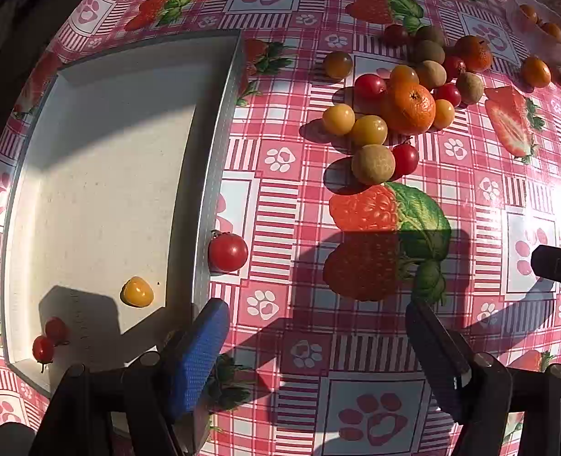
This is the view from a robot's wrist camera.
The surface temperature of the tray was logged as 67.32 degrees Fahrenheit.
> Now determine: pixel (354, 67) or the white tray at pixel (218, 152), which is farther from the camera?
Pixel (354, 67)
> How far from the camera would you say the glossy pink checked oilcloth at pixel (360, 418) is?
153 mm
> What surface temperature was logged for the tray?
The tray's surface temperature was logged as 67.32 degrees Fahrenheit.
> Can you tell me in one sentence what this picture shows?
A robot gripper hovers over a table with a patterned cloth, where small tomatoes and other round fruits lie beside and inside a shallow tray.
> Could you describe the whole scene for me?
A pale, shallow tray sits on the left of a table covered in a pink checked cloth, with a few small tomatoes inside it. A cluster of round red, orange, yellow and brown items is gathered toward the top of the table. Dark gripper fingers reach in from the bottom, and sunlight casts strong shadows across everything.
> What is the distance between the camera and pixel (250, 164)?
191 mm
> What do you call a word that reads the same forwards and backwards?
A word that reads the same in both directions is called a palindrome.
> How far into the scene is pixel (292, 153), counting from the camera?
190 mm
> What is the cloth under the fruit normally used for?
Covering and protecting a table.
